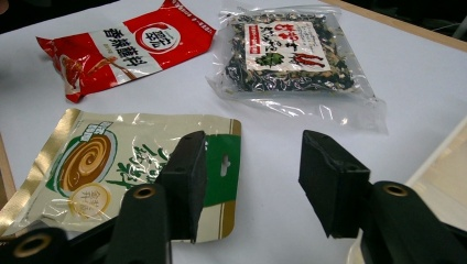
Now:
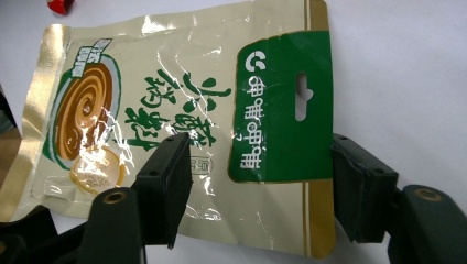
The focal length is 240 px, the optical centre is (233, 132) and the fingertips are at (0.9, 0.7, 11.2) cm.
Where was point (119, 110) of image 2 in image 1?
[113, 163]
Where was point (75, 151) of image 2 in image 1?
[75, 185]
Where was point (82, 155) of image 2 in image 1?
[80, 188]
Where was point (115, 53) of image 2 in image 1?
[115, 130]
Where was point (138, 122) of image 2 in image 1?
[125, 171]
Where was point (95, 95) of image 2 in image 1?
[97, 153]
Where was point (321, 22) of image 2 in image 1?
[237, 131]
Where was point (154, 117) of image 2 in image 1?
[136, 169]
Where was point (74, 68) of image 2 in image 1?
[83, 136]
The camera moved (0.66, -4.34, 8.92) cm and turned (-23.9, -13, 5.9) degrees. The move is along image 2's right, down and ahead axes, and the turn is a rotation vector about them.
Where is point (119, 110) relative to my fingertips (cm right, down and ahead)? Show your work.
In image 1: (113, 163)
Lens distortion: small
Corrected for the turn = (113, 163) rotated by (23.9, 13, -5.9) degrees = (172, 71)
Parallax in x = 172 − 119 = 53 px
Pixels from centre = 172 − 233 = -61 px
Depth = (focal length × move right − pixels from centre × move ahead) ÷ parallax = (240 × 0.66 − (-61) × 8.92) ÷ 53 = (158.4 − (-544.12)) ÷ 53 = 702.52 ÷ 53 = 13.3 cm
Right of the camera = (x − centre x) × depth ÷ focal length = (119 − 233) × 13.3 ÷ 240 = -6.3 cm
Down from the camera = (y − centre y) × depth ÷ focal length = (110 − 132) × 13.3 ÷ 240 = -1.2 cm
From the fingertips = (right, down, depth) − fingertips = (-6.3, -1.2, 13.3) − (0.9, 0.7, 11.2) = (-7.2, -1.9, 2.1) cm
Between the fingers? no
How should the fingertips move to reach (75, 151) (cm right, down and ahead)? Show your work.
In image 1: (75, 185)
Lens distortion: small
Corrected for the turn = (75, 185) rotated by (23.9, 13, -5.9) degrees = (146, 95)
Parallax in x = 146 − 75 = 71 px
Pixels from centre = 146 − 233 = -87 px
Depth = (focal length × move right − pixels from centre × move ahead) ÷ parallax = (240 × 0.66 − (-87) × 8.92) ÷ 71 = (158.4 − (-776.04)) ÷ 71 = 934.44 ÷ 71 = 13.2 cm
Right of the camera = (x − centre x) × depth ÷ focal length = (75 − 233) × 13.2 ÷ 240 = -8.7 cm
Down from the camera = (y − centre y) × depth ÷ focal length = (151 − 132) × 13.2 ÷ 240 = 1.0 cm
From the fingertips = (right, down, depth) − fingertips = (-8.7, 1.0, 13.2) − (0.9, 0.7, 11.2) = (-9.6, 0.3, 2.0) cm
Between the fingers? no
